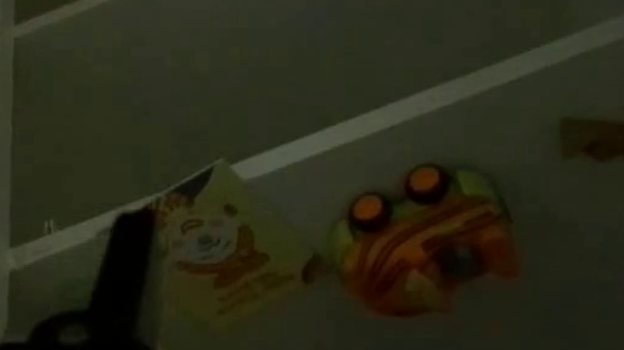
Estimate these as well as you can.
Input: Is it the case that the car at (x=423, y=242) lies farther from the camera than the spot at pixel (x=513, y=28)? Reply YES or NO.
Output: NO
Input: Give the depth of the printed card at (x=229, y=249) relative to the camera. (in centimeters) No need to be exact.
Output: 62
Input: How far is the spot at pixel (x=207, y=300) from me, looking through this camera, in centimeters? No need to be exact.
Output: 66
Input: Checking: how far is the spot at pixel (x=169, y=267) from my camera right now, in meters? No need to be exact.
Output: 0.62
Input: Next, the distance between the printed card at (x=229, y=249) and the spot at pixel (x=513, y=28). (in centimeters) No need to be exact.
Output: 43
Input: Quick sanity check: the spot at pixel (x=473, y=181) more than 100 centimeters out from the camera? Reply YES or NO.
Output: NO
